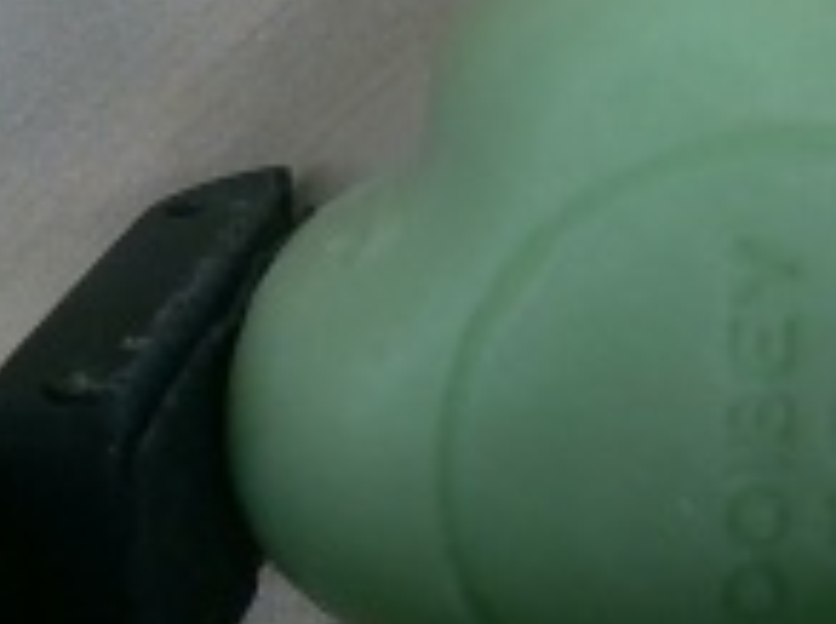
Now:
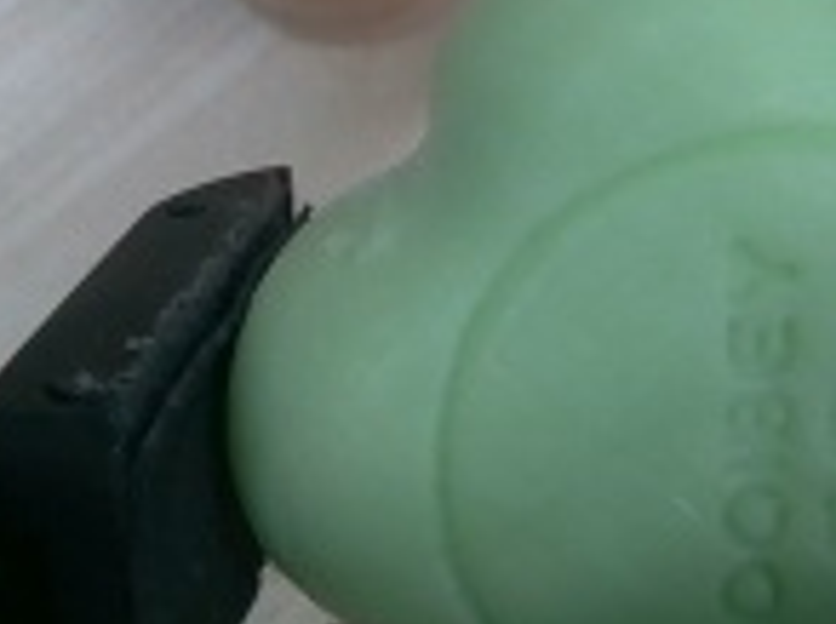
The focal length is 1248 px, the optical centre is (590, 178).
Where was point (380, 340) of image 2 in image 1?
moved
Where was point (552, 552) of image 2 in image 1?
moved
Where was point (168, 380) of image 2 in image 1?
on the gripper
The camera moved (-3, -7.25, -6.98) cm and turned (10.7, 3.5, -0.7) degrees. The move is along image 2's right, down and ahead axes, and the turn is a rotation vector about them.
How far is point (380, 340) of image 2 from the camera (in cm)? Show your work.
Same point in image 1: it moved, so can't triangulate
Depth by eye ≈ 7.0 cm
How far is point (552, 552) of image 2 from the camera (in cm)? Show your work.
Same point in image 1: it moved, so can't triangulate
Depth by eye ≈ 7.1 cm
